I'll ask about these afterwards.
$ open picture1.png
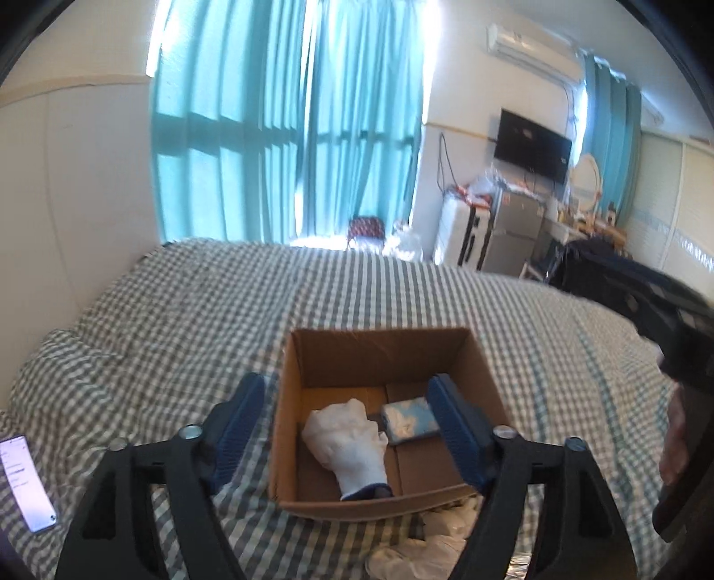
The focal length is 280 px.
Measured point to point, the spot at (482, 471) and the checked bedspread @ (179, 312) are 503 millimetres apart.
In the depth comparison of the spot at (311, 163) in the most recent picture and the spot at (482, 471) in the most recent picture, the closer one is the spot at (482, 471) in the most recent picture.
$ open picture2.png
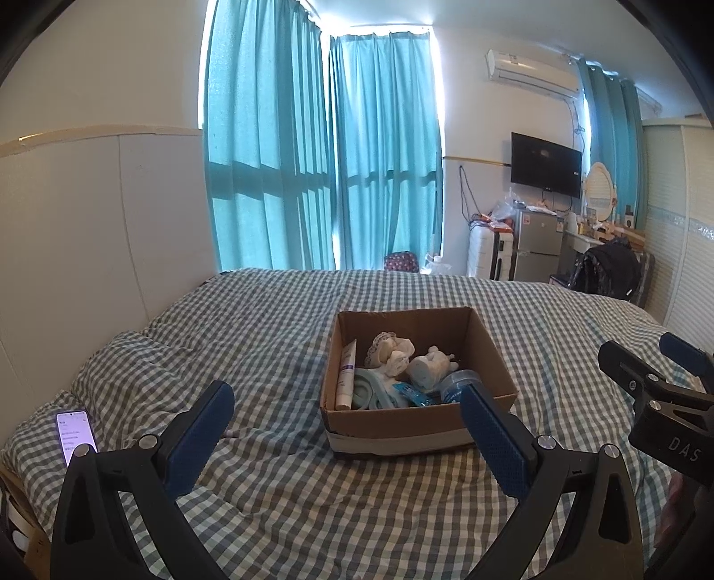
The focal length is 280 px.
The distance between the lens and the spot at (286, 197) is 1348 millimetres.
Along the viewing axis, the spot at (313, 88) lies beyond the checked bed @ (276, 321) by 919 millimetres.
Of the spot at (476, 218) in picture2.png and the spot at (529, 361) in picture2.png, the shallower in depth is the spot at (529, 361) in picture2.png.
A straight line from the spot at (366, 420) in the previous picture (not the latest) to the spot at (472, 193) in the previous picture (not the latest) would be 1910 millimetres long.
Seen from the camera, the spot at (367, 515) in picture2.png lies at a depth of 227 millimetres.
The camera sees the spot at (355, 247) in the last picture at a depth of 2431 millimetres.
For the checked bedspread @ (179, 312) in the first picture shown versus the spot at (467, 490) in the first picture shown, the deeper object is the checked bedspread @ (179, 312) in the first picture shown.
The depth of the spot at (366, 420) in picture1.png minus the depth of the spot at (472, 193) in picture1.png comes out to -1423 millimetres.
